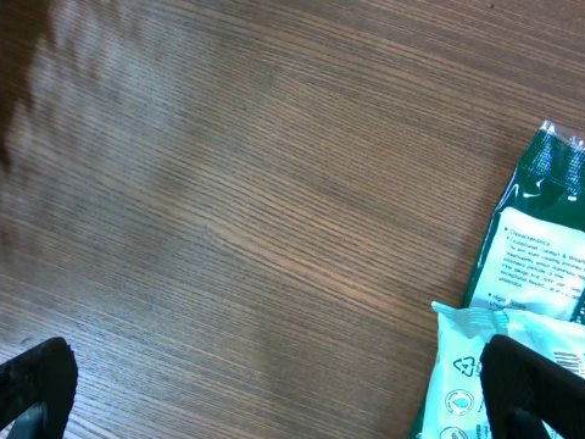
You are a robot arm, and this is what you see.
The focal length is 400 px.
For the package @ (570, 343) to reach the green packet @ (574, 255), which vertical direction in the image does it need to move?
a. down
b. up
b. up
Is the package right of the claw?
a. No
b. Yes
b. Yes
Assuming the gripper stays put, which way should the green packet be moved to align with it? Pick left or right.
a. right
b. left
b. left
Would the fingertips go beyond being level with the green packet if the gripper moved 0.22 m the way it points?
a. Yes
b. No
a. Yes
